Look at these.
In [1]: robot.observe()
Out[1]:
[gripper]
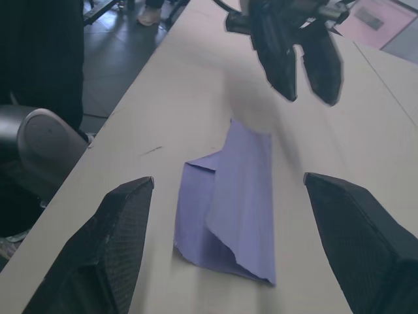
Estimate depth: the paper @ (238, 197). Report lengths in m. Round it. 0.19 meters
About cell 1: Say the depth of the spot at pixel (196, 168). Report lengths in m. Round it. 0.19 meters
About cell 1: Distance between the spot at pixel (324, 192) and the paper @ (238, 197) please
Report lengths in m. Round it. 0.10 meters
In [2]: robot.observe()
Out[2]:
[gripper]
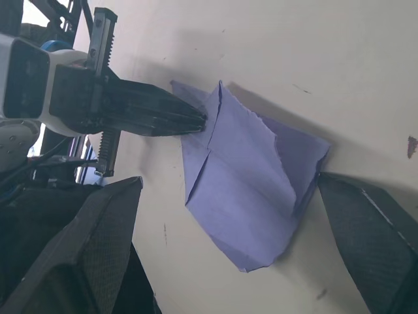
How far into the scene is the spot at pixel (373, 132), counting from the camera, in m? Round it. 0.10 meters
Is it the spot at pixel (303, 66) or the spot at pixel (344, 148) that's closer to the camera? the spot at pixel (344, 148)
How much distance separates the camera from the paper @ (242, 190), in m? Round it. 0.13 meters
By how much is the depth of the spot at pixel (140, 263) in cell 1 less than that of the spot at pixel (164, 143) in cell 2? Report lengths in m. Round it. 0.13 meters
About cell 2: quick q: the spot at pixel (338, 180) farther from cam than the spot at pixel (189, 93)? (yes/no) no
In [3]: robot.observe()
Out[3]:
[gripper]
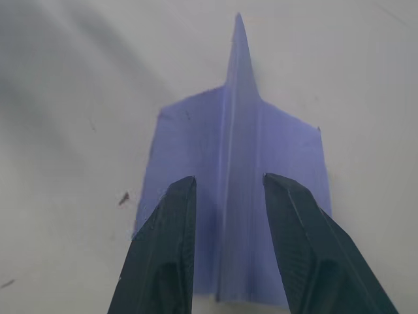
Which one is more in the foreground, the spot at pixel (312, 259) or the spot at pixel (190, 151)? the spot at pixel (312, 259)
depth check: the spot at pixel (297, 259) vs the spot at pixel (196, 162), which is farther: the spot at pixel (196, 162)
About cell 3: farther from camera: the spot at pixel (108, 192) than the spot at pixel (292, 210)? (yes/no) yes
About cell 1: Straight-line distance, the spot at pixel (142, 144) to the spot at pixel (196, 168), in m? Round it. 0.04 meters
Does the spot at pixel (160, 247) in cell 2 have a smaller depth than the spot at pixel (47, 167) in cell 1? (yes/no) yes
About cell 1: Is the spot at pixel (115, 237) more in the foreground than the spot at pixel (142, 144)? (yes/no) yes
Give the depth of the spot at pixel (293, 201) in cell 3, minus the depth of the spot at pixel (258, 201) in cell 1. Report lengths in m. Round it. -0.12 meters
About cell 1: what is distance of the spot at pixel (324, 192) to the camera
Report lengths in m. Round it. 0.09 meters
